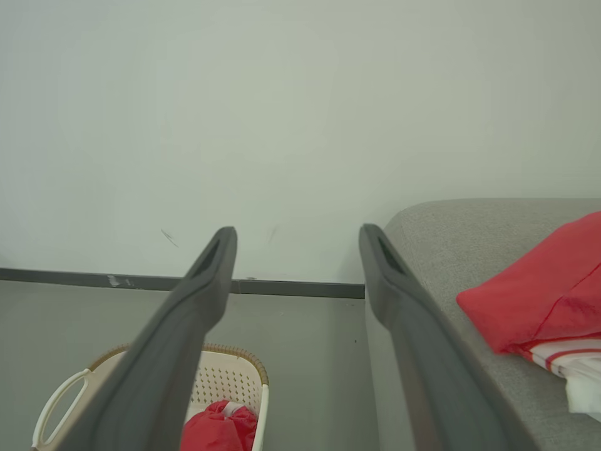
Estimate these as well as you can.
Going by depth from the camera, is the surface at (x=295, y=267) the nearer one relative to the surface at (x=116, y=64)? Reply YES or NO.
Answer: NO
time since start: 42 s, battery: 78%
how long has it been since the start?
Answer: 42 s
hey which is further back, the surface at (x=348, y=81) or the surface at (x=82, y=233)
Answer: the surface at (x=82, y=233)
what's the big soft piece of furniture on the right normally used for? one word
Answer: sitting
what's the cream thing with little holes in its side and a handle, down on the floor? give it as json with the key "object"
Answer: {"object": "basket"}
Need the closer of the red garment at (x=582, y=276) and the basket at (x=231, y=376) to the camera.
Answer: the red garment
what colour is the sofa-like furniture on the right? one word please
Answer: gray
